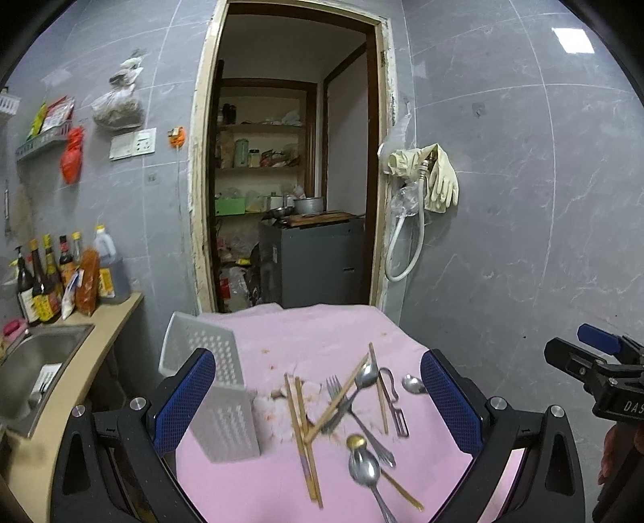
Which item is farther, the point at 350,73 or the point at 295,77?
the point at 295,77

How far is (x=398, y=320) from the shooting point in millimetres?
1135

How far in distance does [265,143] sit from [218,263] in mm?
1135

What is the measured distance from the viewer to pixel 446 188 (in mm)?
695

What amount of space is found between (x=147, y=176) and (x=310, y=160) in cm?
155.8

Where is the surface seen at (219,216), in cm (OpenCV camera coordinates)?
(-76.4, -49.4, 175.6)

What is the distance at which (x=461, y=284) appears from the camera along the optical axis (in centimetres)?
76.8

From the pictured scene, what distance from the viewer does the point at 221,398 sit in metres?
0.197

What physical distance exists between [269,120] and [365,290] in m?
1.719

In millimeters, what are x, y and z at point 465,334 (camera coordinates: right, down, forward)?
(525, 195, 758)

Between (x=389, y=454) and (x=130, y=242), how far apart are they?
0.886 meters

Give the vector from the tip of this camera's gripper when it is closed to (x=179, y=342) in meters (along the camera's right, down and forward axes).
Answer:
(-0.162, 0.038, 0.119)

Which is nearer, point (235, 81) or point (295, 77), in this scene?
point (235, 81)

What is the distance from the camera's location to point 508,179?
0.523 metres

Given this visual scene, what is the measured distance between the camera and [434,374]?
9.0cm

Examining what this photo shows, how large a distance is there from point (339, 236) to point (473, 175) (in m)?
0.800

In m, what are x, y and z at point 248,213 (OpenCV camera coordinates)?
(-0.571, -0.547, 1.907)

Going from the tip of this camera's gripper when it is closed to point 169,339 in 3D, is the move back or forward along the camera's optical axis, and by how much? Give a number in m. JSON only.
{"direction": "forward", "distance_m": 0.090}

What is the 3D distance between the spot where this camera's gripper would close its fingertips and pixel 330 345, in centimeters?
38.5

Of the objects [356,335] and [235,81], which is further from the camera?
[235,81]

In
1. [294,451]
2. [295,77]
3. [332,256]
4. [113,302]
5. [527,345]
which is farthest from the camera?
[295,77]

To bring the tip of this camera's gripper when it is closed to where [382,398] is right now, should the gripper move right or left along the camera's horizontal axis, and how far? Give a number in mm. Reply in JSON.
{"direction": "right", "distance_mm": 104}

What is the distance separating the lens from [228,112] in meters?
1.599

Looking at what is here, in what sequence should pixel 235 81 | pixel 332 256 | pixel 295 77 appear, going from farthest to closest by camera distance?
pixel 295 77, pixel 235 81, pixel 332 256

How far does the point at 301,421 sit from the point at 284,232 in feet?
3.253

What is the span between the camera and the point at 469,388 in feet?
0.231

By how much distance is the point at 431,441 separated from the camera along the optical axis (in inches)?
10.60
